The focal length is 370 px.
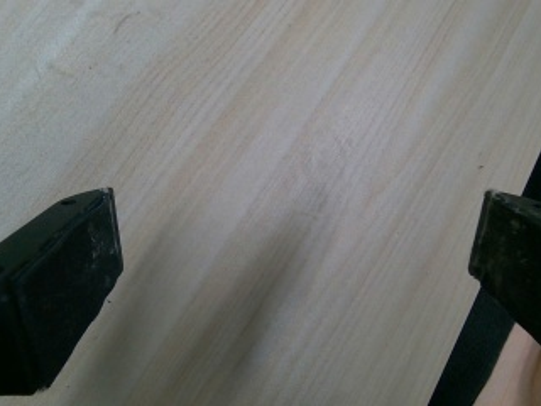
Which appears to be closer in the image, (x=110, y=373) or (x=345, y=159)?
(x=110, y=373)

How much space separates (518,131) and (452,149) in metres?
0.043

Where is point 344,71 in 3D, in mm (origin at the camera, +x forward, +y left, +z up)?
(151, -30, 54)

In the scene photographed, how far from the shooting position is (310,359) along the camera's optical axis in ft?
0.449

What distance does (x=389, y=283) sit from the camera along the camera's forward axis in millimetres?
150

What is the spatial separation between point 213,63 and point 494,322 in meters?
0.167

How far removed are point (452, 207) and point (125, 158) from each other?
136 millimetres

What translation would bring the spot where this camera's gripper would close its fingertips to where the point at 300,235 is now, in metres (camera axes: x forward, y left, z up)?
(0.028, -0.001, -0.010)

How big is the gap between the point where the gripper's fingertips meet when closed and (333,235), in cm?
3.7

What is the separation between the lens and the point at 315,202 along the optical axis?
5.60 inches

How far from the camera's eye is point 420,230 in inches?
6.14

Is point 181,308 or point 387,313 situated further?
point 387,313

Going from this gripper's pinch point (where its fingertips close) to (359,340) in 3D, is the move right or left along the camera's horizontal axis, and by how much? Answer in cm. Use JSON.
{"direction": "right", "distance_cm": 2.5}

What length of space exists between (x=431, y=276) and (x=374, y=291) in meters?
0.029

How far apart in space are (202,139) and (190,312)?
0.198ft

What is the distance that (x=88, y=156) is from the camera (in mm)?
120

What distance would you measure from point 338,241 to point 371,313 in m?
0.032

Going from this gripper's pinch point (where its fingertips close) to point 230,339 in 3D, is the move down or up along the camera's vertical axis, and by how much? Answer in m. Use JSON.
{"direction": "down", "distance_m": 0.046}

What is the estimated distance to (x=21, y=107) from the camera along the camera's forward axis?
0.115 metres

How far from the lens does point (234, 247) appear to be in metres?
0.131

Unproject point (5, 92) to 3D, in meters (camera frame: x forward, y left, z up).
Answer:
(0.114, 0.083, 0.035)

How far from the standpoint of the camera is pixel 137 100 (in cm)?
12.6

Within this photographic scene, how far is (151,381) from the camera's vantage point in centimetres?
12.0

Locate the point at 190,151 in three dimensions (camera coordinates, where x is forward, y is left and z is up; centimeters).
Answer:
(13.0, 2.8, 1.8)

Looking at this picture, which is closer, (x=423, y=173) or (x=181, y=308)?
(x=181, y=308)
